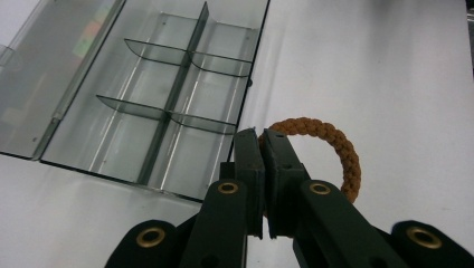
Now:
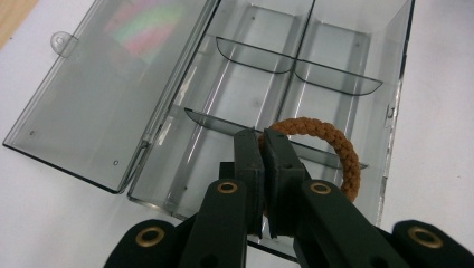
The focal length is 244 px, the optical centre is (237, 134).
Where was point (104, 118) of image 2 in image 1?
[36, 113]
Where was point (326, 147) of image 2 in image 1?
[219, 119]
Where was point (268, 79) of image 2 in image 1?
[175, 71]
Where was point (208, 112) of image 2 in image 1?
[121, 98]
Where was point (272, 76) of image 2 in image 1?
[178, 68]
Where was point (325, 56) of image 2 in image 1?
[222, 49]
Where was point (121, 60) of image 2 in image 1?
[52, 65]
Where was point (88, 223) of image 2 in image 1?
[20, 198]
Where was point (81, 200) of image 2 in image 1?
[13, 180]
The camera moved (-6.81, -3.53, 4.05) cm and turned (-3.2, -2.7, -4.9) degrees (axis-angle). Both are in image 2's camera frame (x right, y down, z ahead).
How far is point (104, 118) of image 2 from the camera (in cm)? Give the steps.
In image 1: (36, 113)
Lens distortion: small
Without the rotation = (36, 113) rotated by (3.2, 2.7, 4.9) degrees = (56, 84)
Parallax in x = 56 - 104 = -48 px
Pixels from centre = 56 - 237 = -181 px
Depth = (focal length · move right - pixels from centre · move ahead) / parallax = (244 · (-6.81) - (-181) · 4.05) / (-48) = (-1661.64 - (-733.05)) / (-48) = -928.59 / (-48) = 19.3 cm
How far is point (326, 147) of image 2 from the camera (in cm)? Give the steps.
In image 1: (219, 119)
Lens distortion: small
Without the rotation = (219, 119) rotated by (3.2, 2.7, 4.9) degrees = (232, 104)
Parallax in x = 232 - 326 = -94 px
Pixels from centre = 232 - 237 = -5 px
Depth = (focal length · move right - pixels from centre · move ahead) / parallax = (244 · (-6.81) - (-5) · 4.05) / (-94) = (-1661.64 - (-20.25)) / (-94) = -1641.39 / (-94) = 17.5 cm
